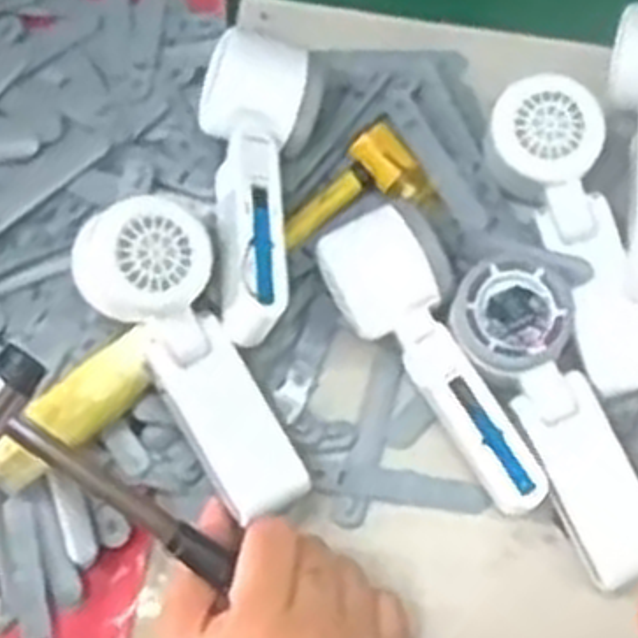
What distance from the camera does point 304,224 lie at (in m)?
0.691

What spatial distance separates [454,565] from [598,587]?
7.2 cm

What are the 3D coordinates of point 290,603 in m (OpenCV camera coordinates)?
(-0.012, 0.125, 0.585)

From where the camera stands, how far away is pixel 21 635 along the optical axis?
2.161ft

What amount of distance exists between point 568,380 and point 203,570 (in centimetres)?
19.7

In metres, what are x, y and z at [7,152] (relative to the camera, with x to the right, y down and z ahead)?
(-0.164, -0.089, 0.725)

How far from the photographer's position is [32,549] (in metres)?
0.662

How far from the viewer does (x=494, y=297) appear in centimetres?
64.5

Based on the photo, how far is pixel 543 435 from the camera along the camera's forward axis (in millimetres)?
641

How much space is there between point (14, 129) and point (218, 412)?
20.2 centimetres

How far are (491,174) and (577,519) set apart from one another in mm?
188

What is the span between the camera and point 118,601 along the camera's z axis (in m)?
0.662

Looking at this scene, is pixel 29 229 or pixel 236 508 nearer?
pixel 236 508

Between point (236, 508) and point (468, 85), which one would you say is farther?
point (468, 85)

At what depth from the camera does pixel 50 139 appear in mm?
725

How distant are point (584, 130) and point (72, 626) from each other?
13.87 inches

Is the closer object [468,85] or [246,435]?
[246,435]

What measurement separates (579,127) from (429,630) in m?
0.261

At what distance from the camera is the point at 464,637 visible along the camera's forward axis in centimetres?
64.3

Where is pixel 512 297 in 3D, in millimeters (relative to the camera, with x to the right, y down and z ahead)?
(94, -10, 644)

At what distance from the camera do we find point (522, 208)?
70.1cm
